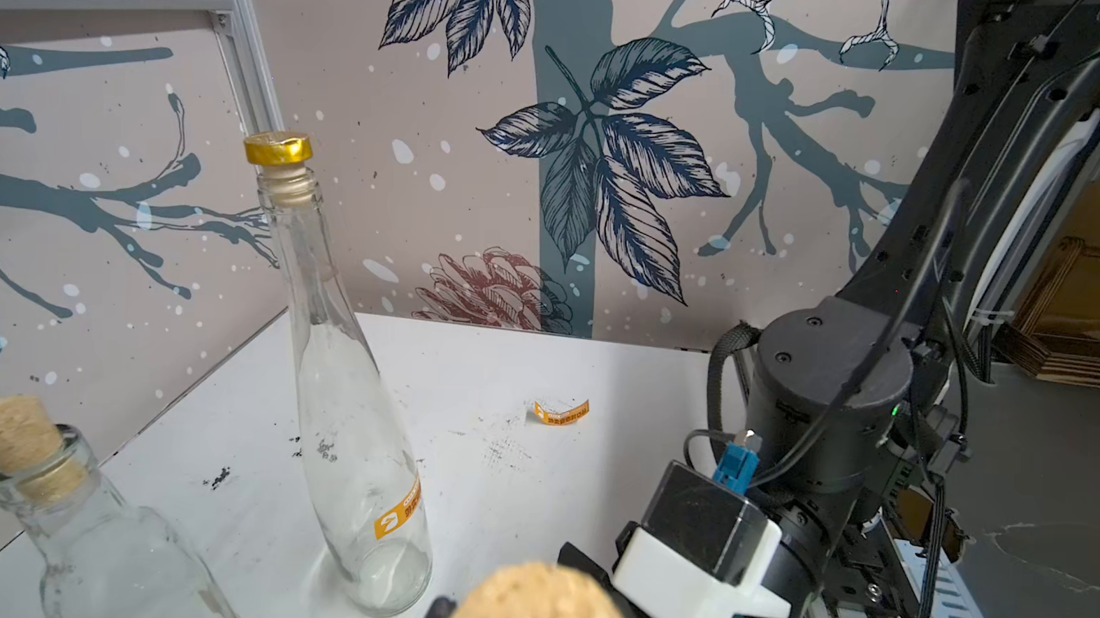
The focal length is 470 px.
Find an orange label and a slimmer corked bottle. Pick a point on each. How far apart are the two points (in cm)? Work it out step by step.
Orange label: pixel (405, 509), depth ≈ 33.8 cm
Slimmer corked bottle: pixel (363, 480), depth ≈ 31.0 cm
Gap across the image ≈ 3.4 cm
Depth gap = 33.8 − 31.0 = 2.8 cm
Distance = √(gap across the image² + depth gap²) = √(3.4² + 2.8²) = 4.4 cm
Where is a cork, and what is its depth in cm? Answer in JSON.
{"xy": [9, 431], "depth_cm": 16.3}
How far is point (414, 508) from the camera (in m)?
0.348
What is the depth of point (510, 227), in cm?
70.3
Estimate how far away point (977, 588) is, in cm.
39.8
